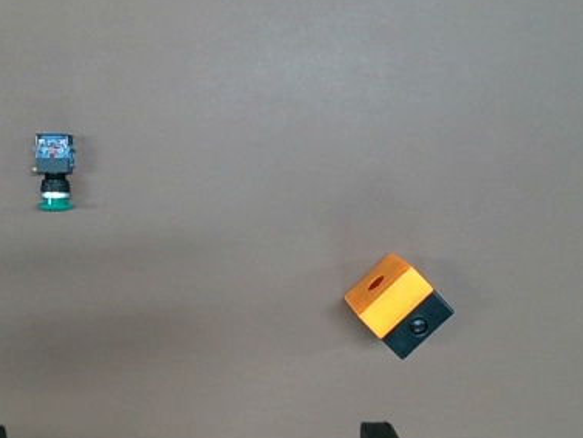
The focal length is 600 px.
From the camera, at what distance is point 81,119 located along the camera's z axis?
61.1cm

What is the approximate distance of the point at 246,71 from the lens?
62.6 centimetres

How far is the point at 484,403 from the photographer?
0.71 metres

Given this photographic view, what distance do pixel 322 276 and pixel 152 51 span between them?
0.988ft

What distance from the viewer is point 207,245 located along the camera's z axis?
2.119 ft

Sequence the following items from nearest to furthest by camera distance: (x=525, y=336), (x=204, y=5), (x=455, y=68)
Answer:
(x=204, y=5), (x=455, y=68), (x=525, y=336)

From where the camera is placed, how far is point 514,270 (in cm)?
69.1

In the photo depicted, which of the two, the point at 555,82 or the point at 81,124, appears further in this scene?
the point at 555,82

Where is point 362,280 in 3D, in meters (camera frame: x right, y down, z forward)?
(0.076, 0.067, 0.663)

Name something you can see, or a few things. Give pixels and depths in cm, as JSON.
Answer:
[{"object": "button", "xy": [53, 172], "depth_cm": 58.9}]

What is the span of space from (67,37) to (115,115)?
0.306 feet

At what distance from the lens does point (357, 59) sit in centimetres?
63.8

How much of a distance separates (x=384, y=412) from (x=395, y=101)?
0.35 m

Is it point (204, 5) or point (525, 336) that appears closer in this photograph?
point (204, 5)

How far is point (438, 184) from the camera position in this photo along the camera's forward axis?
667mm

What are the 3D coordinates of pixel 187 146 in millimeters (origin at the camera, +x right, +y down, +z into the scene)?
(-111, -77, 629)

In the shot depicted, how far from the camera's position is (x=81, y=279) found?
63.4 cm

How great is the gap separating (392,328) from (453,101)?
9.85 inches
